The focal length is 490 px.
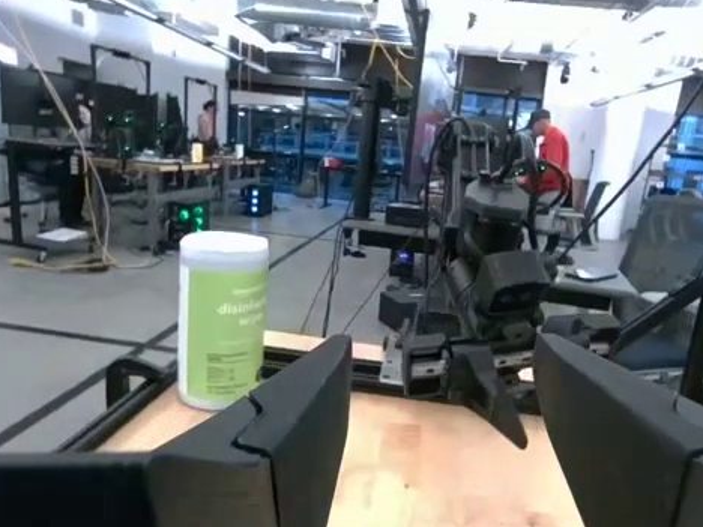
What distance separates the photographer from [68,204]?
14.607ft

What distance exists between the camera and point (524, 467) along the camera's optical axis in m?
0.544

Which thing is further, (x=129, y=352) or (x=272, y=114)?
(x=272, y=114)

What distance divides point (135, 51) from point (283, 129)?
1682 millimetres

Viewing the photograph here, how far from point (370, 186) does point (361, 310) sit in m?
2.304

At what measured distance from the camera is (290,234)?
5515 mm

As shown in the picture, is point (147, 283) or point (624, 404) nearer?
point (624, 404)

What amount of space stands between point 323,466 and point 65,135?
4809 mm

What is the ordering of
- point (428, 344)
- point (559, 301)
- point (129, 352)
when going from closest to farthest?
point (428, 344), point (559, 301), point (129, 352)

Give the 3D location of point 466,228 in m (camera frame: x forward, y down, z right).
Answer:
(0.435, -0.031, 0.105)

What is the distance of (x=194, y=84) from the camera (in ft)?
18.679

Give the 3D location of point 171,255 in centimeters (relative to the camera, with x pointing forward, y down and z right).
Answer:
(456.8, -6.8, -160.8)

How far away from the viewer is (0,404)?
2.123 m

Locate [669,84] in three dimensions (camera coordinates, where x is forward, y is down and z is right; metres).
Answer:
(4.800, -1.883, 3.341)

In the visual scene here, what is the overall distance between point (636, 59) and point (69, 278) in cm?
568.0

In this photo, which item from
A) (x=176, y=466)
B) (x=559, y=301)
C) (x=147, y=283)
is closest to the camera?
(x=176, y=466)

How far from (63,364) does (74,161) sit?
241.0 centimetres

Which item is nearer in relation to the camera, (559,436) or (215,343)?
(559,436)

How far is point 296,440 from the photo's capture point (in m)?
0.069

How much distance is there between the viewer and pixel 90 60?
190.49 inches

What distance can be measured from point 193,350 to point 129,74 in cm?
538.6

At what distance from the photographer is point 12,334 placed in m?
2.783

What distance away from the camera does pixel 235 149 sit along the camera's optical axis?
585.9 centimetres
